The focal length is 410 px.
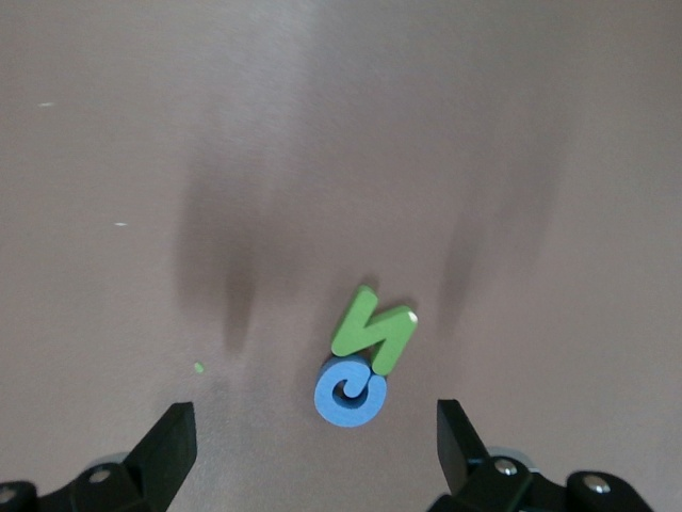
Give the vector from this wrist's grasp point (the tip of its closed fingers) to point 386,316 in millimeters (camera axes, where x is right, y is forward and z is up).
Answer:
(29, 16, 34)

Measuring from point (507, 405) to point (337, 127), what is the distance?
152mm

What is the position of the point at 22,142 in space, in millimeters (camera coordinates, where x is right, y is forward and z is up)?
(-126, 161, 45)

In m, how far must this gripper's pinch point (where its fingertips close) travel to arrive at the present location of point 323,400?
0.017

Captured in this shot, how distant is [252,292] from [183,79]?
9.0cm

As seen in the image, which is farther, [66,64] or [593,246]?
[593,246]

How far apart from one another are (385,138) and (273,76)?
52mm

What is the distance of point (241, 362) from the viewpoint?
184mm

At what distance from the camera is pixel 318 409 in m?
0.182

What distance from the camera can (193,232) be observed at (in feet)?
0.565

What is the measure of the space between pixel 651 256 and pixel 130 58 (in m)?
0.243

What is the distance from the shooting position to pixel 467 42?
0.554ft

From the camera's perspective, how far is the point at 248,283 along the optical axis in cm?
17.8

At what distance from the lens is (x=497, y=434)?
0.200 m

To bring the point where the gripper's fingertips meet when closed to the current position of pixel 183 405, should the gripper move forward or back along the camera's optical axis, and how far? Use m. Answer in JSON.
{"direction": "back", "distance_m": 0.021}

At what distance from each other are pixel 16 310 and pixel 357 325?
0.144 m

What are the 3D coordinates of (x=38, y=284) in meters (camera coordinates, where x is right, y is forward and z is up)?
(-0.127, 0.171, -0.011)

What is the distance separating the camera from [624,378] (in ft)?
0.660

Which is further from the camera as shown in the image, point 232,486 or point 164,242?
point 232,486

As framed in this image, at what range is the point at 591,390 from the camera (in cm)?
20.1

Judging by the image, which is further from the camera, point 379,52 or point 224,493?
point 224,493

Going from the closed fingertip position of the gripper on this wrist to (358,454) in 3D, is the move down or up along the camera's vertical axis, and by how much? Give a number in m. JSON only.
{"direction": "down", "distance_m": 0.035}

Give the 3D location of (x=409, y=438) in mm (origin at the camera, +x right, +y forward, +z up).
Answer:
(32, 197, -87)

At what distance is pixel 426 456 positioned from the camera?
0.200 metres

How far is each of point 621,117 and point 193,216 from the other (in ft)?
0.624
